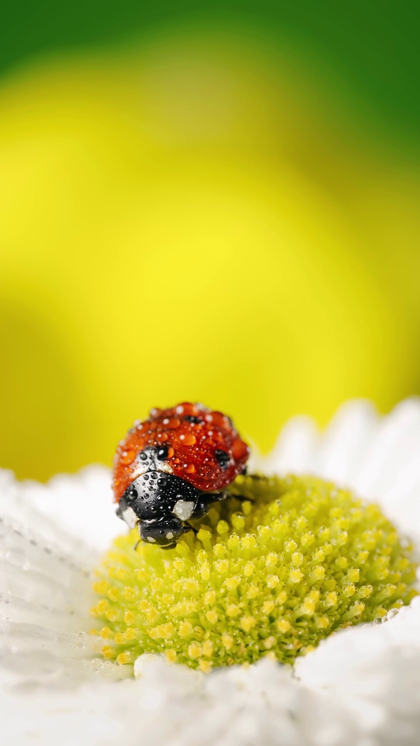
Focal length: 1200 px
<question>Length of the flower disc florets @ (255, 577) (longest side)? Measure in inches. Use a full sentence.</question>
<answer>At full length, the flower disc florets @ (255, 577) measures close to 0.5 in.</answer>
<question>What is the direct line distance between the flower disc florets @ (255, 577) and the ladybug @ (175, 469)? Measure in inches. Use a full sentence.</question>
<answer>From the flower disc florets @ (255, 577) to the ladybug @ (175, 469) it is 0.2 in.</answer>
